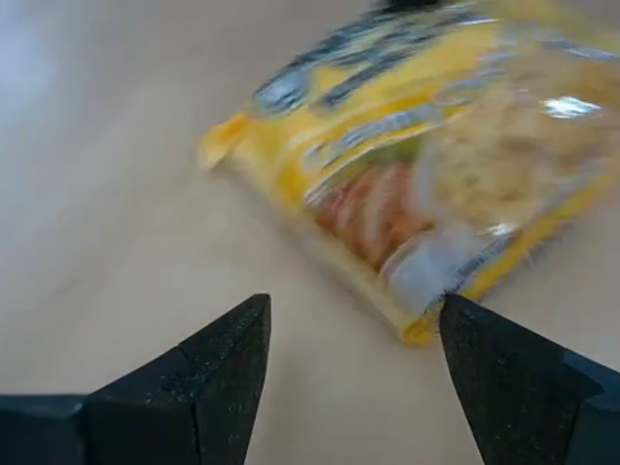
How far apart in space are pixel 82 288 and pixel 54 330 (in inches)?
0.61

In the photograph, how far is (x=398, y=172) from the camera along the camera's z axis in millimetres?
126

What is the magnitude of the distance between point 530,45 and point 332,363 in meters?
0.13

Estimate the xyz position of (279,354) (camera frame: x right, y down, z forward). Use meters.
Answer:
(-0.009, 0.038, 0.130)

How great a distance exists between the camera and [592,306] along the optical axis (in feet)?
0.43

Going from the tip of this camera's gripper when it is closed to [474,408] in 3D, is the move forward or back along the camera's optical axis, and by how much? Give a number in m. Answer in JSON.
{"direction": "back", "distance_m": 0.024}

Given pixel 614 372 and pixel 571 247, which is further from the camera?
pixel 571 247

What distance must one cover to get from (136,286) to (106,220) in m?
0.03

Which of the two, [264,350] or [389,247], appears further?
[389,247]

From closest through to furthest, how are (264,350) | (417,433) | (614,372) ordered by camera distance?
(614,372)
(264,350)
(417,433)

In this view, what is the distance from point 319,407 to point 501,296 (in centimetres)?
6.8

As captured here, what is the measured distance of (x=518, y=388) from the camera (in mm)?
70

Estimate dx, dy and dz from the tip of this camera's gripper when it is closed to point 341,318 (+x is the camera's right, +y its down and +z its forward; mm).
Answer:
(-1, 7, 25)

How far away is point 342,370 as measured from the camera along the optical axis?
0.415 ft

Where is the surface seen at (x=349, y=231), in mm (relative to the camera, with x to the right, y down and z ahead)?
(12, 0, 124)

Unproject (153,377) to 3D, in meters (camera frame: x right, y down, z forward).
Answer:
(-0.024, 0.022, 0.063)

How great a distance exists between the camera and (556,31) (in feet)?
0.48

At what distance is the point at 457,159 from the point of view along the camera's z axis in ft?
0.41

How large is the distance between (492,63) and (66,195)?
16.6 centimetres

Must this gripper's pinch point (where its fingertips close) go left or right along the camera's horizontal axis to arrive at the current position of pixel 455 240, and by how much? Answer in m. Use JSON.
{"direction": "right", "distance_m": 0.030}

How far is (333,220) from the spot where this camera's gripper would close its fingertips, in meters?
0.03

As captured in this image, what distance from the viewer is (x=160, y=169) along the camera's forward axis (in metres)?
0.17

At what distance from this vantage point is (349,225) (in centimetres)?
12.5

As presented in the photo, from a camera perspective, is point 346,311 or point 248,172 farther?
point 248,172

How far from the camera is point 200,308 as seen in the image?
0.14 meters

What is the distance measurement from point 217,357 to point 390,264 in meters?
0.06

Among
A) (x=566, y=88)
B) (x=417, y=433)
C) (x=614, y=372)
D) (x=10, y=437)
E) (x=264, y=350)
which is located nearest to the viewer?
(x=10, y=437)
